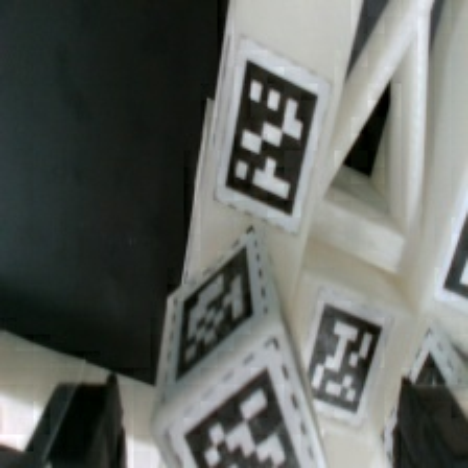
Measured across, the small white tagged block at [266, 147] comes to one inch.
